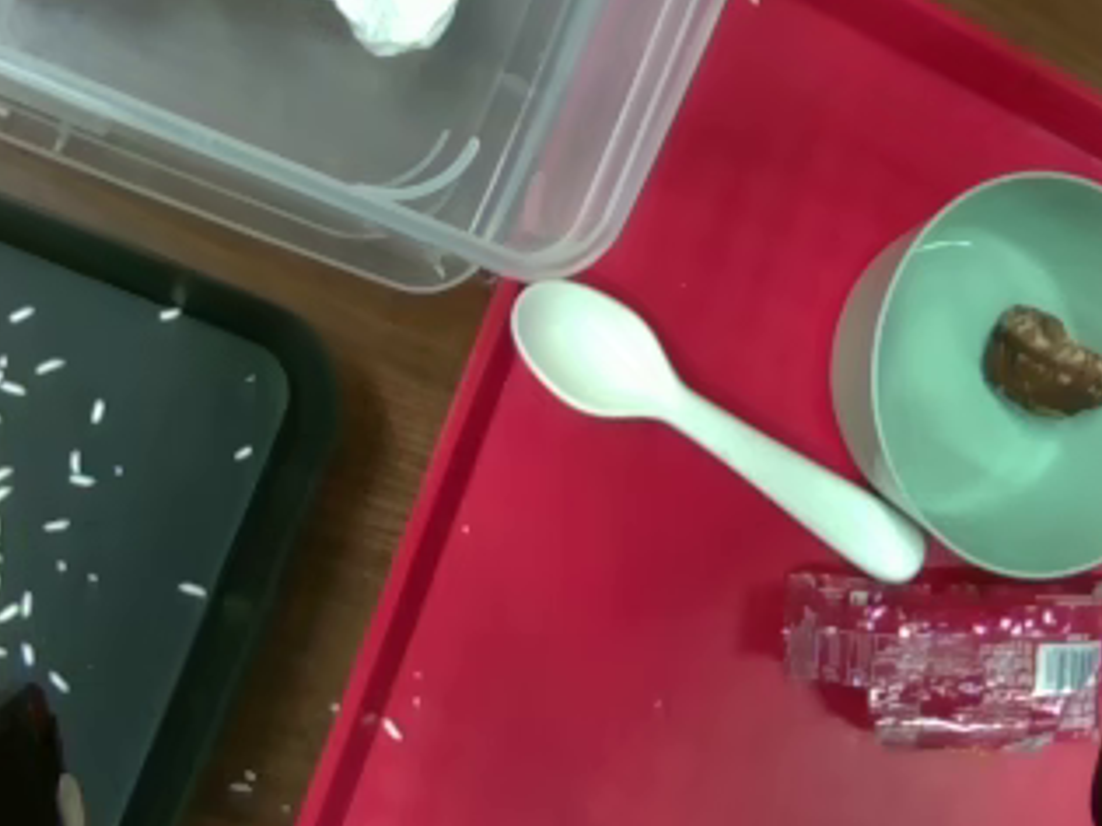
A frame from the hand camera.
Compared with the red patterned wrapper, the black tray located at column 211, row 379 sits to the left in the photo.
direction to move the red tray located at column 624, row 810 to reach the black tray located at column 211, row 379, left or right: left
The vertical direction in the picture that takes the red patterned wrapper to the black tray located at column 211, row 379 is up.
